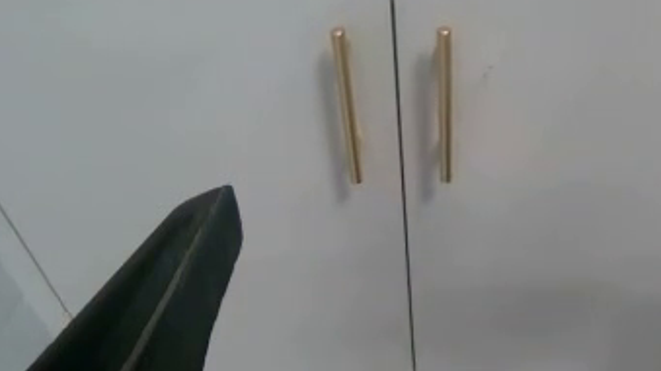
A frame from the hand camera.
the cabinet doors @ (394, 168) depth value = 57.3 centimetres
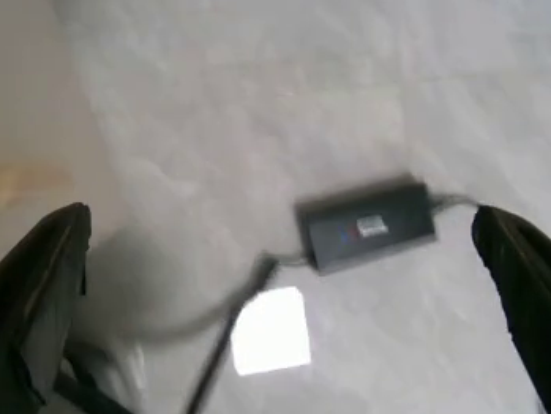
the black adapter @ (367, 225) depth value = 77.7 centimetres
